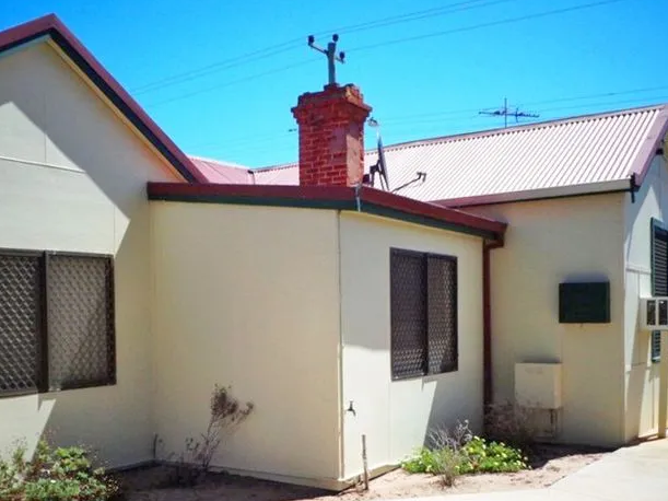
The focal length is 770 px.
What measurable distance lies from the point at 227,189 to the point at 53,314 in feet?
7.18

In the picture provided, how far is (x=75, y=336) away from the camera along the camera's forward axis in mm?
7916

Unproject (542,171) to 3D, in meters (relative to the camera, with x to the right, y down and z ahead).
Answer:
(3.01, -1.14, 11.26)

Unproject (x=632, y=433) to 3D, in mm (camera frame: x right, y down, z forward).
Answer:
(4038, 2480, 10465)

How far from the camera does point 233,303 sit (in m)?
8.13

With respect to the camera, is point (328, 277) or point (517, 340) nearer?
point (328, 277)

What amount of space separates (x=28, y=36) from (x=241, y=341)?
3681 millimetres

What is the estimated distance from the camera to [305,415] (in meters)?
7.62

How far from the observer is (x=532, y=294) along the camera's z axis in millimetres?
10783

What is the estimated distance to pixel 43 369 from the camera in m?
7.53

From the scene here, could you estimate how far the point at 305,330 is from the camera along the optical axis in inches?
301

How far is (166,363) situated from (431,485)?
3.19m

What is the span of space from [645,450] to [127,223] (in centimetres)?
698

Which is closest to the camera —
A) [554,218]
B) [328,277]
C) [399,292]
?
[328,277]

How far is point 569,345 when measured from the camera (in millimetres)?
10511

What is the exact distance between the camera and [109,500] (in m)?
7.03

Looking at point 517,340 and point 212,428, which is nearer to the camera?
point 212,428

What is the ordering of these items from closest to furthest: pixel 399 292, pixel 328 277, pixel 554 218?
pixel 328 277 → pixel 399 292 → pixel 554 218

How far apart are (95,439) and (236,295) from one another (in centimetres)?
212

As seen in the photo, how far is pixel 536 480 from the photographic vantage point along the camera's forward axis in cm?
811

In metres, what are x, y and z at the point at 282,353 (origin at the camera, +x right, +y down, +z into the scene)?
(-0.52, 1.05, 7.77)

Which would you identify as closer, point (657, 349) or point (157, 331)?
point (157, 331)

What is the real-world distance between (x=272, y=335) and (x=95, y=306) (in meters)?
1.96
